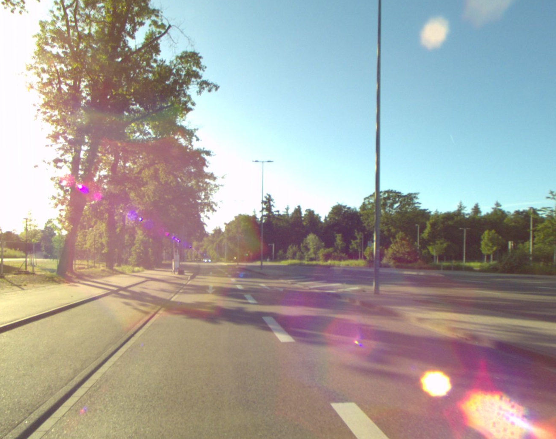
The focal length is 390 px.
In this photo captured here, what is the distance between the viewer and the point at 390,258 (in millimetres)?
54162

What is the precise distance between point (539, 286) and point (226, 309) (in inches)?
638

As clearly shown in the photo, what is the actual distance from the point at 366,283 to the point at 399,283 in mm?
2035

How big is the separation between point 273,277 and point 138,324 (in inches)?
775

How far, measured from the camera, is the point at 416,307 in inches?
454

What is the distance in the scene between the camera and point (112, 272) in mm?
27850

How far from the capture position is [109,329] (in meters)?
8.33

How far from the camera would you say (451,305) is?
12878 millimetres

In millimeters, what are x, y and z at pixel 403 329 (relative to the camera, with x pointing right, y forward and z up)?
(2623, 8743, -2416)

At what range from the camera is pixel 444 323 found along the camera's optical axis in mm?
8758

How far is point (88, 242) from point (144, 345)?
68.7 metres

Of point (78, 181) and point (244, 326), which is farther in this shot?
point (78, 181)

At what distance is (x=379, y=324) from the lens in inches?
368

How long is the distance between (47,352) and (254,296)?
10122 millimetres

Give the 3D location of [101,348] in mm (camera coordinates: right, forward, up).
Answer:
(-3323, 6625, -2395)

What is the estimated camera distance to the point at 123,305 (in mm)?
12201

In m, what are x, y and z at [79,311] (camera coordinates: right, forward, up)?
(-5.79, 10.28, -2.64)

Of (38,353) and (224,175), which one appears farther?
(224,175)

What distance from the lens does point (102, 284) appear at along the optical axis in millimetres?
18138

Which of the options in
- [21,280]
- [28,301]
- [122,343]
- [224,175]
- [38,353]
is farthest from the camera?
[224,175]

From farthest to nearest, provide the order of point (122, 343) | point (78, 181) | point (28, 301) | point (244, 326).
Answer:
point (78, 181)
point (28, 301)
point (244, 326)
point (122, 343)

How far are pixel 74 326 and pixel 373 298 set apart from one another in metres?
9.49
